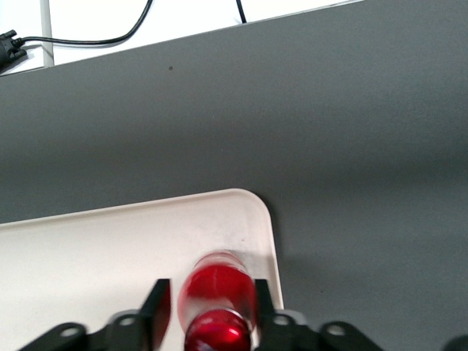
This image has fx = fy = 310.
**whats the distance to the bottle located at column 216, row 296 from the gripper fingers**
Approx. 17 millimeters.

